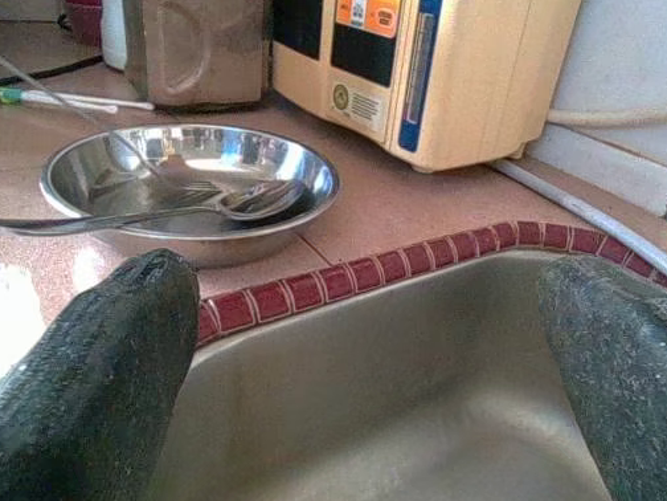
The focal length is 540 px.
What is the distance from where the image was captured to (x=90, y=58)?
23.24 inches

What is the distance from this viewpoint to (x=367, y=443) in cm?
35.8

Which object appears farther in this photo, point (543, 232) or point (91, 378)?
point (543, 232)

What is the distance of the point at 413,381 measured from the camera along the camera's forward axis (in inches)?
14.14

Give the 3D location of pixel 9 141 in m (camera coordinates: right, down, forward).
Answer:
(-0.244, -0.082, 0.399)

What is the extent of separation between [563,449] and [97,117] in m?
0.46

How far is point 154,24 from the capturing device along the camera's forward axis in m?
0.43

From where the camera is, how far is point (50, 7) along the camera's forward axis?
0.75 meters

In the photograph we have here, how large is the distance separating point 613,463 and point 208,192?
310 millimetres

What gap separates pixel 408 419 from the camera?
374mm

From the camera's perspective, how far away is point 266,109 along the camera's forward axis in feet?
1.68

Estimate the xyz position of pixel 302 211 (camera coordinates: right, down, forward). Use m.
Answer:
(-0.019, -0.024, 0.315)

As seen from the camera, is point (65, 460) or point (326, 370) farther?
point (326, 370)

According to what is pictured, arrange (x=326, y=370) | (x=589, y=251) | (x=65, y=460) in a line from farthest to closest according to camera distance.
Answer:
(x=589, y=251) → (x=326, y=370) → (x=65, y=460)

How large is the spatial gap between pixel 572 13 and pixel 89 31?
553 mm

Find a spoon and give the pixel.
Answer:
(162,214)

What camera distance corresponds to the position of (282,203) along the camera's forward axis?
0.33 m

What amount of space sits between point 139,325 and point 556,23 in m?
0.40
